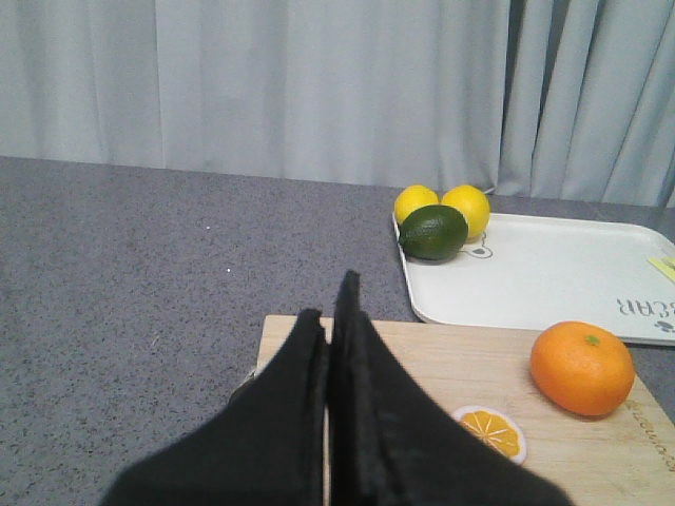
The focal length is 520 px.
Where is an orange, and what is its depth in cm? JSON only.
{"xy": [582, 368], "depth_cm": 39.0}
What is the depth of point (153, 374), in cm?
42.3
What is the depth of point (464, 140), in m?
0.796
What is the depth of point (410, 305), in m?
0.542
